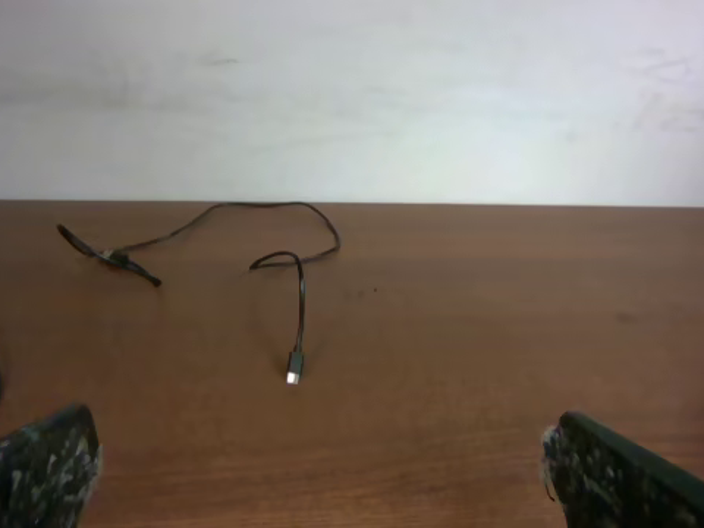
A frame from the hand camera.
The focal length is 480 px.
- the small plug @ (295,361) lateral displacement from the jaws: left: 3 cm
- the small plug @ (295,361) approach depth from the fingertips: 22 cm
